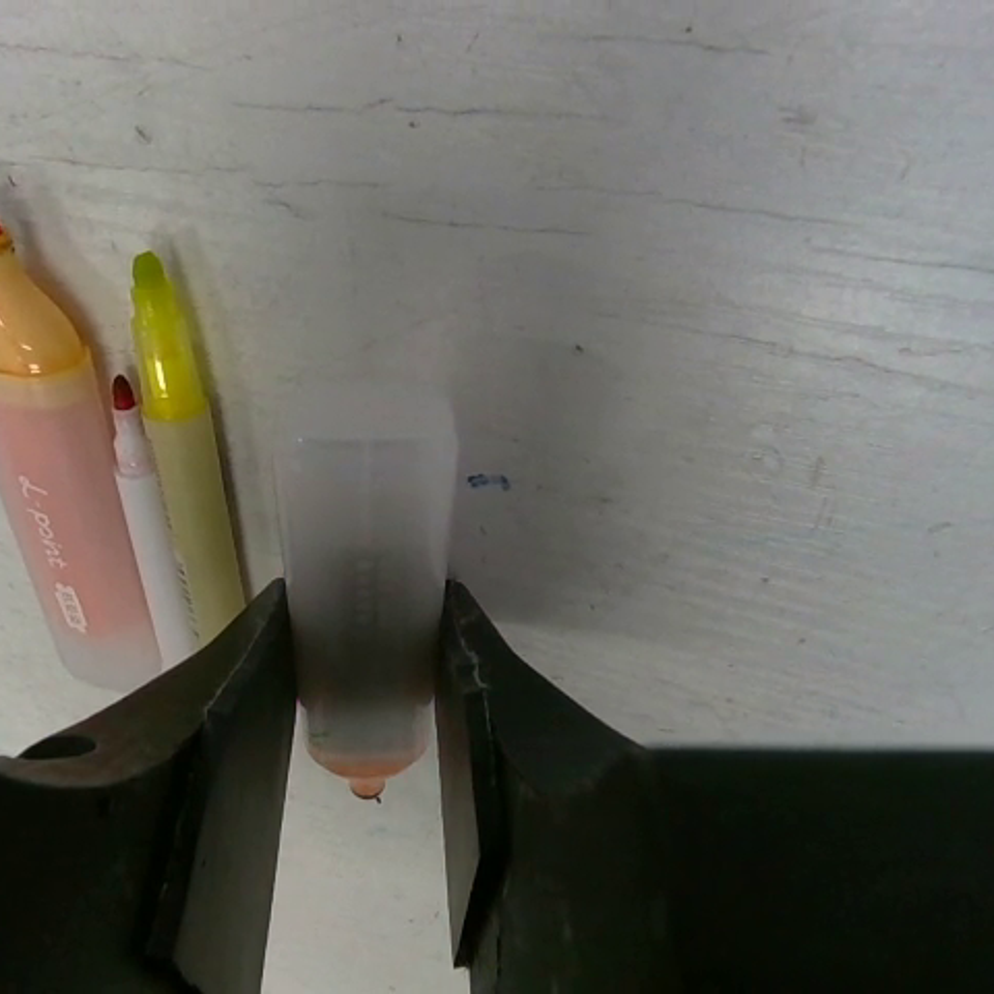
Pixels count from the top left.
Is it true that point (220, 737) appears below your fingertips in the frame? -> Yes.
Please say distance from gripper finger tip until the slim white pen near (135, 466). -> I'd put it at 1.9 inches.
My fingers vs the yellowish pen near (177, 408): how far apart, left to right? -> Something like 1.2 inches left.
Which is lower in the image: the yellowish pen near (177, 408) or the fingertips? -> In the image, the fingertips appear lower than the yellowish pen near (177, 408).
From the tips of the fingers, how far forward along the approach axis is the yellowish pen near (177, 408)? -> It's 0.5 inches.
